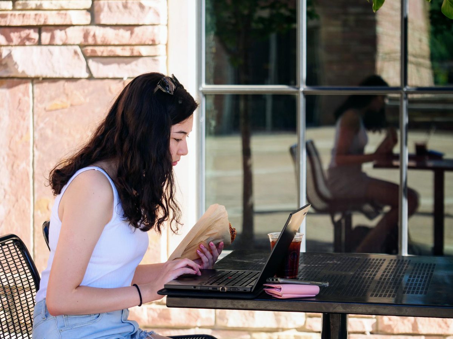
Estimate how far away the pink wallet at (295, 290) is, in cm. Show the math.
Opposite edges: (264, 290), (319, 291)
Physical size across the view ~ 13.4 cm
Size in the image = sqrt((319 - 264)**2 + (291 - 290)**2) = 55 px
Focal length ~ 1410 px
Distance = focal length * physical size / size in the image = 1410 * 13.4 / 55 = 343.5 cm
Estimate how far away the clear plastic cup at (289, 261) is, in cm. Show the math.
Opposite edges: (279, 232), (279, 277)
Physical size across the view ~ 11.5 cm
Size in the image = 277 - 232 = 45 px
Distance = focal length * physical size / size in the image = 1410 * 11.5 / 45 = 360.3 cm
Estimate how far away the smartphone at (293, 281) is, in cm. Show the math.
Opposite edges: (266, 280), (328, 284)
Physical size across the view ~ 15.4 cm
Size in the image = sqrt((328 - 266)**2 + (284 - 280)**2) = 62 px
Distance = focal length * physical size / size in the image = 1410 * 15.4 / 62 = 350.2 cm
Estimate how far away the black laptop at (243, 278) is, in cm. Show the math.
Opposite edges: (158, 293), (310, 206)
Physical size across the view ~ 43.0 cm
Size in the image = sqrt((310 - 158)**2 + (293 - 206)**2) = 175 px
Distance = focal length * physical size / size in the image = 1410 * 43.0 / 175 = 346.5 cm
